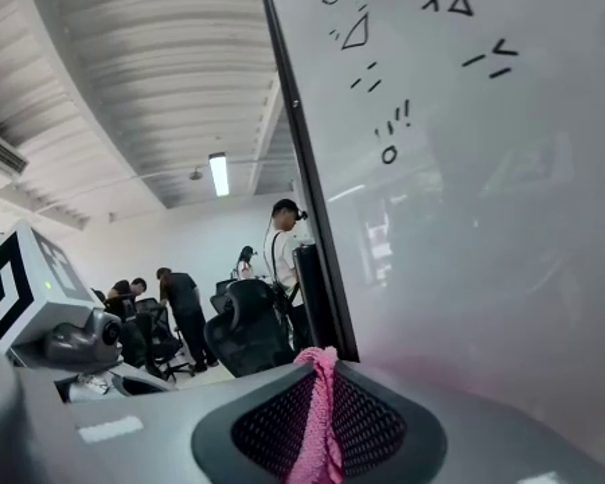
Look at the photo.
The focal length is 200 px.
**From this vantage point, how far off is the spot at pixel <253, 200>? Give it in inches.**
About 150.8 inches from the camera.

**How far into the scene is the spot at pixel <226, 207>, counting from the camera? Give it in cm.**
Looks like 371.2 centimeters.

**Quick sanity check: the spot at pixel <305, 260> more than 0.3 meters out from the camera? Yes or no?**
no

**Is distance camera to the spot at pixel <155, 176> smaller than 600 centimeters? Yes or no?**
yes

